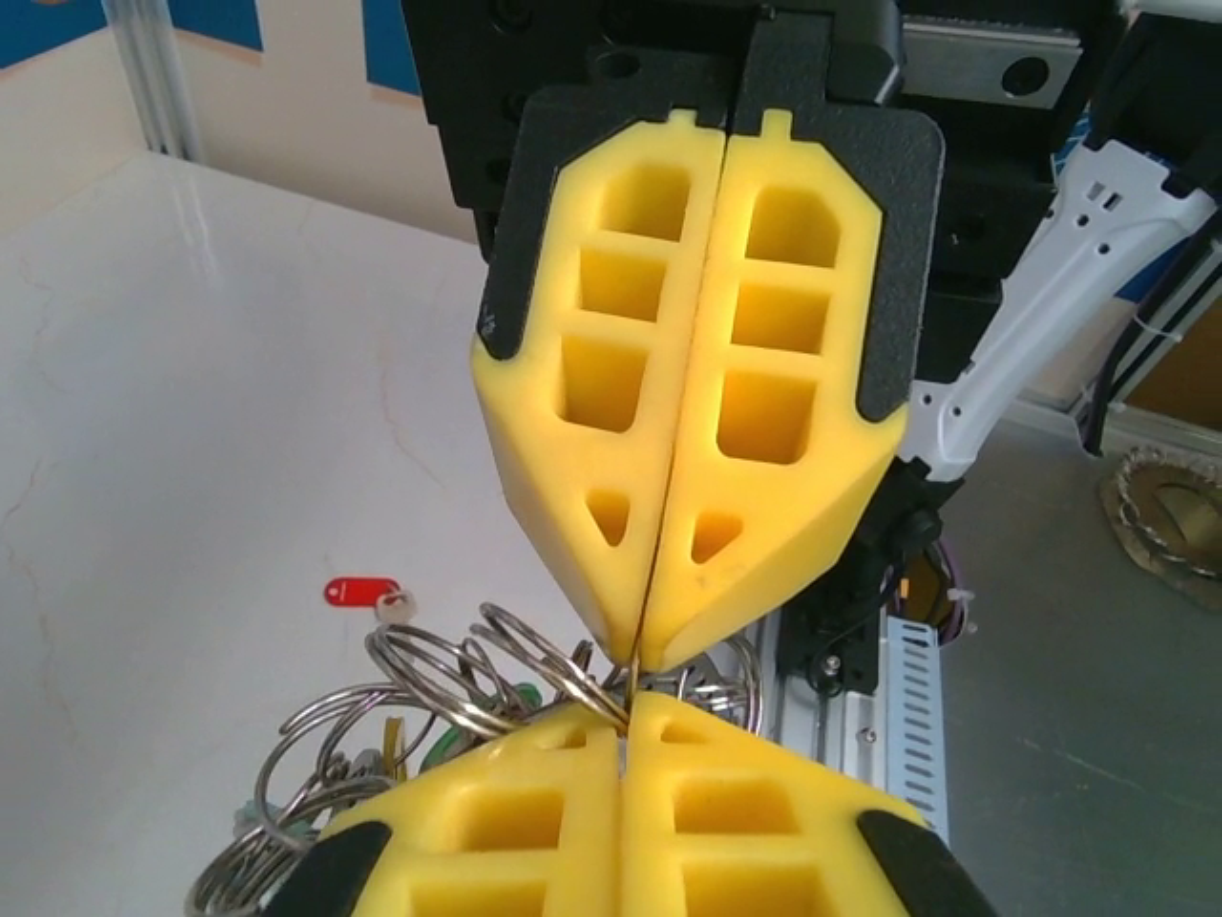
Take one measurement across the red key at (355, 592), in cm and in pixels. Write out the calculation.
Actual span ≈ 4.4 cm
Opposite edges: (323, 592), (390, 592)
Span in pixels = 390 - 323 = 67 px
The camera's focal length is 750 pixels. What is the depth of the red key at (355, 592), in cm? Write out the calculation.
Distance from the camera = focal length * actual span / span in pixels = 750 * 4.4 / 67 = 49.3 cm
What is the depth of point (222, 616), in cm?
48.0
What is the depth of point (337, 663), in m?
0.471
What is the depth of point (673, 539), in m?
0.082
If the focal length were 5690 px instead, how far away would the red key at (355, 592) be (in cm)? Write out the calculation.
Distance from the camera = focal length * actual span / span in pixels = 5690 * 4.4 / 67 = 373.7 cm
